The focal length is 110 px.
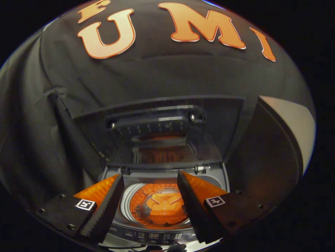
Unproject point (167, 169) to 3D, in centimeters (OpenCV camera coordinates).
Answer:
(0.5, 15.6, 33.1)

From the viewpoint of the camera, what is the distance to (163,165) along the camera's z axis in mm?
314

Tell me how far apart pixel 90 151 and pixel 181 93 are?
30.80 inches

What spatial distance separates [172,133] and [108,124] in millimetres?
133

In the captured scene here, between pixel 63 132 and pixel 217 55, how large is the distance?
966 mm

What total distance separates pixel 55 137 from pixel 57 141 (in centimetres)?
3.8

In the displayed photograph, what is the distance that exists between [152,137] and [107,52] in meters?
0.509

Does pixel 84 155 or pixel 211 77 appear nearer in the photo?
pixel 211 77

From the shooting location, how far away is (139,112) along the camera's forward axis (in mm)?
194

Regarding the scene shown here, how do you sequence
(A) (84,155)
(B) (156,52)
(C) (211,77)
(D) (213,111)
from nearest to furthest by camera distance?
1. (D) (213,111)
2. (B) (156,52)
3. (C) (211,77)
4. (A) (84,155)

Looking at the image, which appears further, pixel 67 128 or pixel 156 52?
pixel 67 128

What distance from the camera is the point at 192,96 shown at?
0.183 m

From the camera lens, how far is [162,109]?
0.193 m

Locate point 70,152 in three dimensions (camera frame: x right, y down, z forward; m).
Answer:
(-0.635, 0.207, 0.519)

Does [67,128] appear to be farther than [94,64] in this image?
Yes

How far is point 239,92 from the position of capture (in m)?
0.492

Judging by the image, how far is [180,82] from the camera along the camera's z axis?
48.8 cm

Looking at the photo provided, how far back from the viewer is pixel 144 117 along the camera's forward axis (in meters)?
0.200

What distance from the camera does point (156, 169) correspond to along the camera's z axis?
33.3 centimetres

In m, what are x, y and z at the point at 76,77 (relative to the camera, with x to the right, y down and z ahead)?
(-0.509, -0.339, 0.430)

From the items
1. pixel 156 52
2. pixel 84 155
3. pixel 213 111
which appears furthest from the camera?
pixel 84 155

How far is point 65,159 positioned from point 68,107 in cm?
37.0

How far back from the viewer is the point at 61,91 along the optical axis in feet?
1.255
